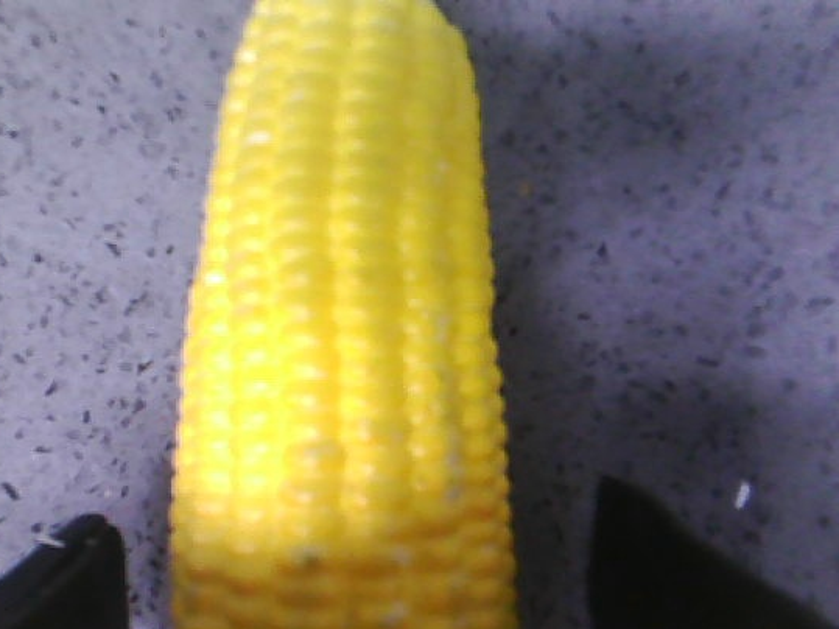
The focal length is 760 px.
<question>How far does the corn at (344, 567) sit to either side of the jaws?</question>
<answer>Left: 3 mm.</answer>
